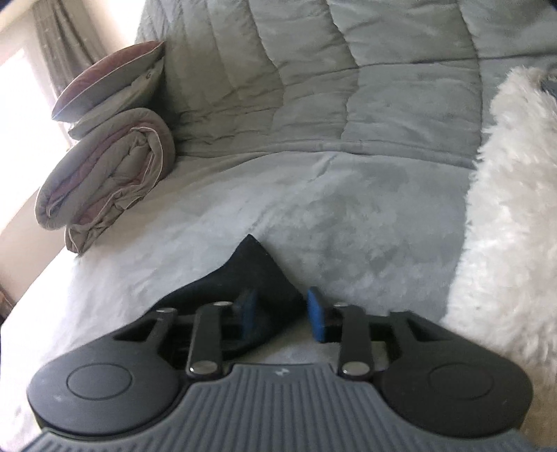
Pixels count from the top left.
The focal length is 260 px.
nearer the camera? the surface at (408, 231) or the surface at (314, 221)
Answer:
surface at (408, 231)
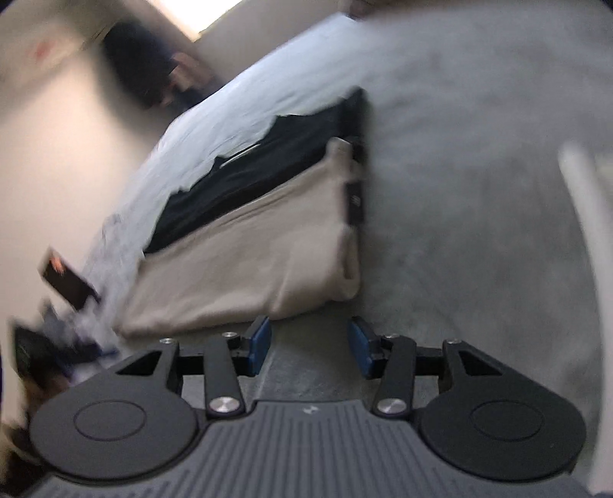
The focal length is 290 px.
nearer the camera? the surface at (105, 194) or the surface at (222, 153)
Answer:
surface at (222, 153)
